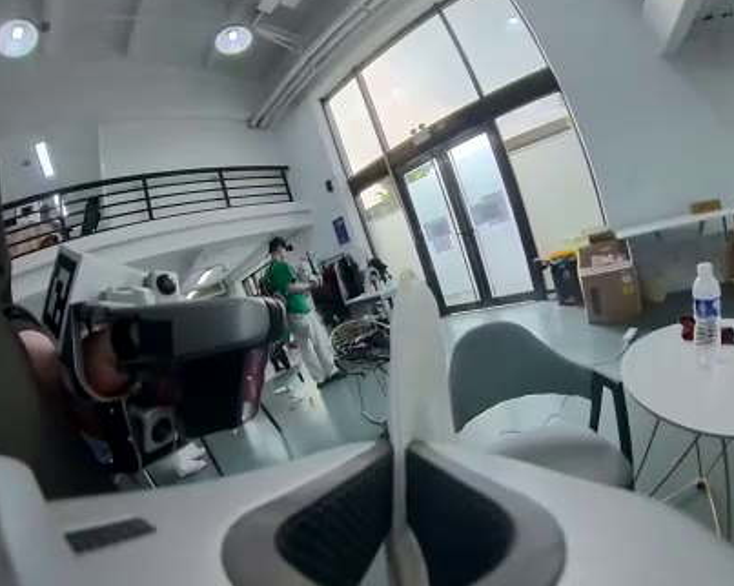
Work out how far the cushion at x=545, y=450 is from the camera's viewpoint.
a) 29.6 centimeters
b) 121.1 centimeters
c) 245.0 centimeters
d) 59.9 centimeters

d) 59.9 centimeters

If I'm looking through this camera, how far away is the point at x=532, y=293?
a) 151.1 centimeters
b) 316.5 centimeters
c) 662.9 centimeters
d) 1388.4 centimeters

b) 316.5 centimeters

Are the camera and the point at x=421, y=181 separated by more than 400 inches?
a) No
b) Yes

a) No

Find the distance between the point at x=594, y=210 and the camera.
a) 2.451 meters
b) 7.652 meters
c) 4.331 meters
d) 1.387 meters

a) 2.451 meters

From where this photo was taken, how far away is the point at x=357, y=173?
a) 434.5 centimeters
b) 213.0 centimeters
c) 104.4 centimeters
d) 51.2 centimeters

a) 434.5 centimeters

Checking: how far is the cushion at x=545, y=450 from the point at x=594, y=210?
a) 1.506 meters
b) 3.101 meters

b) 3.101 meters

